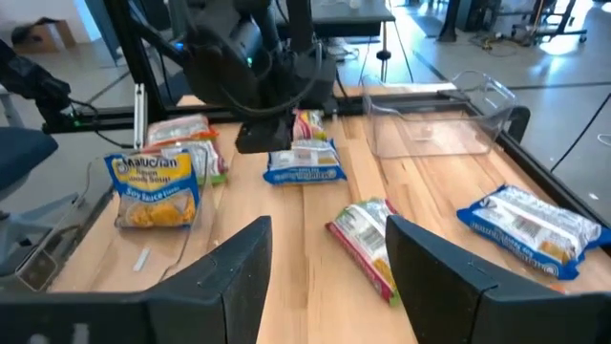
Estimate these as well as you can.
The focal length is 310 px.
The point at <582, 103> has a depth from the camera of 261 cm.
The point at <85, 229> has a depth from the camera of 48 cm.
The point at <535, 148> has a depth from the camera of 211 cm.
